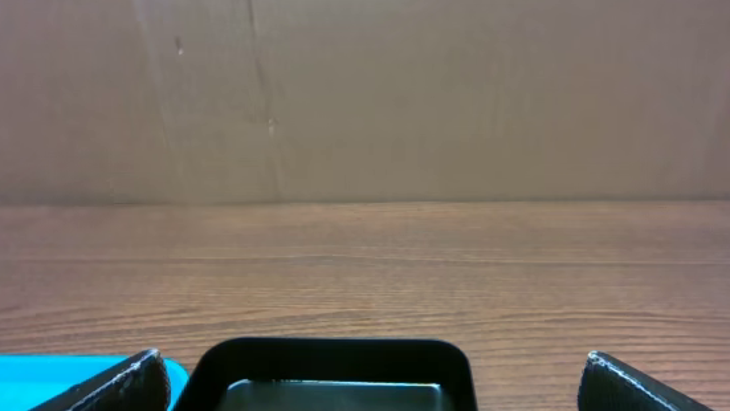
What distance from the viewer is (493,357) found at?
0.35 m

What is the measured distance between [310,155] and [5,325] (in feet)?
1.30

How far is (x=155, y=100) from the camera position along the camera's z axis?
24.23 inches

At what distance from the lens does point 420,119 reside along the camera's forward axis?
603 millimetres

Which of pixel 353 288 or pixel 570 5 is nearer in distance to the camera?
pixel 353 288

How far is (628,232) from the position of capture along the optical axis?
53.7 cm

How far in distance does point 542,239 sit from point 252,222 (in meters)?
0.39

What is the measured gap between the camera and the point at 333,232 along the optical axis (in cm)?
57.7

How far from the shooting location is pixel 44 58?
60.3 centimetres

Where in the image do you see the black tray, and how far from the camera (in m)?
(329, 363), 0.320 m

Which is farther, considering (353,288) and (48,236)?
(48,236)

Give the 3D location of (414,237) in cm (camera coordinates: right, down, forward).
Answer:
(6.3, 4.2, 55.0)

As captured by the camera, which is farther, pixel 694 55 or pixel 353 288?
pixel 694 55

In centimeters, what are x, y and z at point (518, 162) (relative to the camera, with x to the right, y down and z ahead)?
(22.3, -6.2, 62.1)

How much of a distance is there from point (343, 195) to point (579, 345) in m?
0.40

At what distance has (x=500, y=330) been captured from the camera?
1.244ft

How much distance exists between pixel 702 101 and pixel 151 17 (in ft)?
2.42

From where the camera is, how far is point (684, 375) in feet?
1.05
